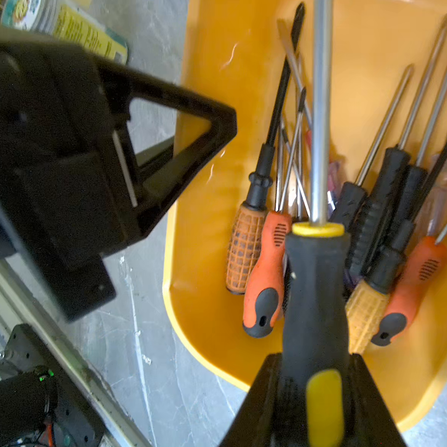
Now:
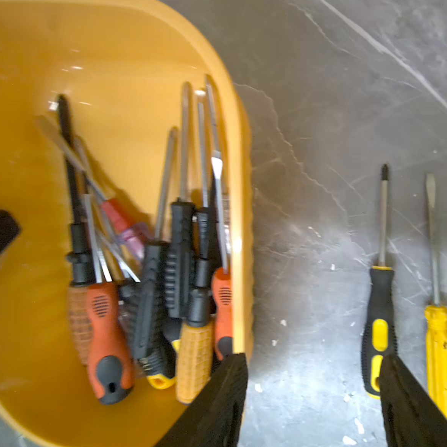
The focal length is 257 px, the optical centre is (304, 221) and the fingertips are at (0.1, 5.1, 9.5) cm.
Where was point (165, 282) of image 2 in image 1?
[359, 233]
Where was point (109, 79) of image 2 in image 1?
out of view
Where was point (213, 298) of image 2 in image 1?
[404, 266]
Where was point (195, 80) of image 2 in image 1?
out of view
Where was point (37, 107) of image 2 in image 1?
[282, 9]
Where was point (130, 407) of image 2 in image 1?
[268, 347]
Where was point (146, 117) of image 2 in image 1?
[383, 45]
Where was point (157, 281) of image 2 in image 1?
[350, 229]
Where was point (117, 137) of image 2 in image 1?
[341, 63]
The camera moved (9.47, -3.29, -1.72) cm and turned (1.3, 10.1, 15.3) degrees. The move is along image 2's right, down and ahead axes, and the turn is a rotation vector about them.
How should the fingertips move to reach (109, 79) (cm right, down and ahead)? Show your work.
Same point in image 1: out of view, so can't triangulate
Depth by eye ≈ 17.4 cm
Right of the camera ≈ -13.3 cm
Down from the camera ≈ -9.0 cm
From the fingertips = (right, down, depth) - fingertips = (-13.3, -9.0, 17.4) - (0.1, 5.1, 9.5) = (-13.4, -14.1, 7.9) cm
If I closed now, would that point be between the fingertips? no
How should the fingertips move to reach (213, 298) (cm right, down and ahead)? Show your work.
Same point in image 1: (404, 266)
Lens distortion: small
With the camera's turn undone = (404, 266) rotated by (-1.3, -10.1, -15.3) degrees = (364, 249)
Shift in x = 364 - 213 = 151 px
Pixels from centre = 364 - 304 = 60 px
Depth = (focal length * move right - pixels from centre * move ahead) / shift = (257 * 9.47 - 60 * (-1.72)) / 151 = (2433.79 - (-103.2)) / 151 = 2536.99 / 151 = 16.8 cm
Right of the camera ≈ -6.0 cm
Down from the camera ≈ 4.7 cm
From the fingertips = (right, down, depth) - fingertips = (-6.0, 4.7, 16.8) - (0.1, 5.1, 9.5) = (-6.1, -0.4, 7.3) cm
If I closed now, would that point be between the fingertips? no
